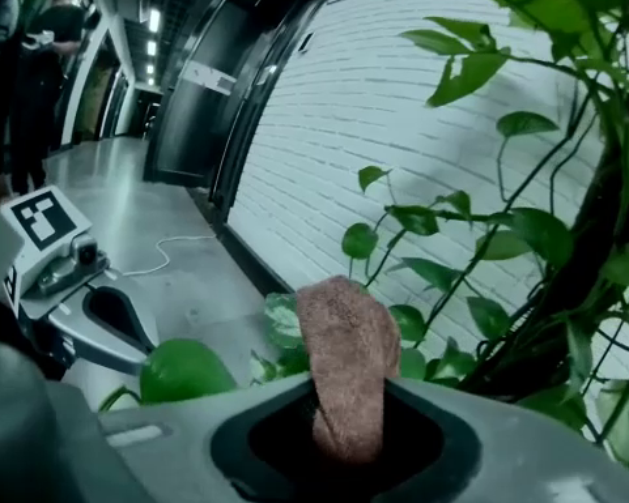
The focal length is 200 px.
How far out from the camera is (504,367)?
12.6cm

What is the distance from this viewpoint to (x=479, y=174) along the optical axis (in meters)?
0.412

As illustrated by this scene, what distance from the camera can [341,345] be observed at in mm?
84

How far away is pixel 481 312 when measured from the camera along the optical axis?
155mm

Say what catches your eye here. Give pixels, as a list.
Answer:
- dark-clothed person (42, 58)

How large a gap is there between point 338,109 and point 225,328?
102.9 centimetres

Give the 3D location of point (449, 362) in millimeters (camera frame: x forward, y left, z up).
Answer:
(150, -132, -111)

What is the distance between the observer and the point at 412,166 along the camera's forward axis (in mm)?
547

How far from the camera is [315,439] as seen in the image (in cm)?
7.5

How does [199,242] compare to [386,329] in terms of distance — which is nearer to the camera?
[386,329]

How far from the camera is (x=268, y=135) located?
110.2cm

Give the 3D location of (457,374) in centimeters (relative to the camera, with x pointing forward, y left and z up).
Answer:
(14.2, -13.9, -12.2)

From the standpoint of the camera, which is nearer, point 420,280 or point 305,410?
point 305,410

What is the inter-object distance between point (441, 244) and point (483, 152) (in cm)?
29.5

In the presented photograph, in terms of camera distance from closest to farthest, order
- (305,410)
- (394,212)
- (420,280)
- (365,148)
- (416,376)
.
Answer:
(305,410), (416,376), (394,212), (420,280), (365,148)

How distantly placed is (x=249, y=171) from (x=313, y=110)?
0.570 m

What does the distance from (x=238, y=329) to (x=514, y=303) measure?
3.192 feet

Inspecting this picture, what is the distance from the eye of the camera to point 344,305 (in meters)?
0.094
